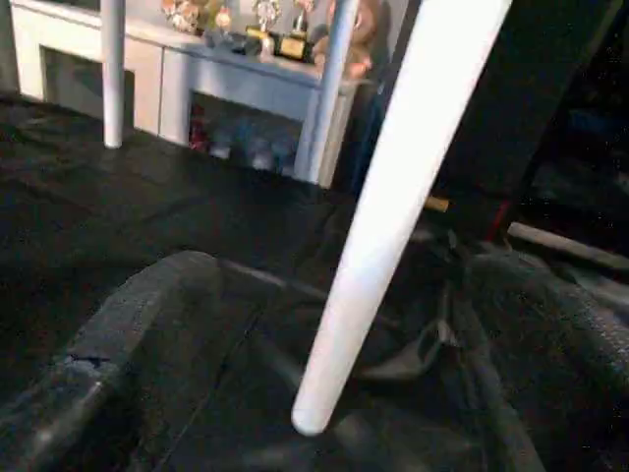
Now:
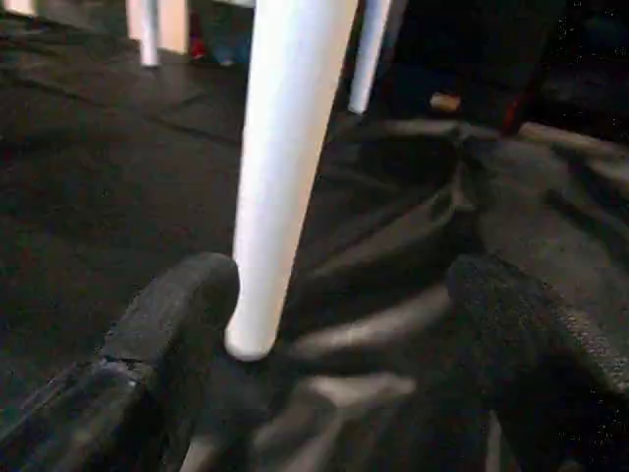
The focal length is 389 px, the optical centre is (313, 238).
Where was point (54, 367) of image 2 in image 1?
out of view
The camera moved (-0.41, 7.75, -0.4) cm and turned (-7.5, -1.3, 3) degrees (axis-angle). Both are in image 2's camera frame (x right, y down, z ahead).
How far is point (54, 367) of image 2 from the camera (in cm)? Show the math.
In image 1: out of view, so can't triangulate
Estimated depth ≈ 17.3 cm
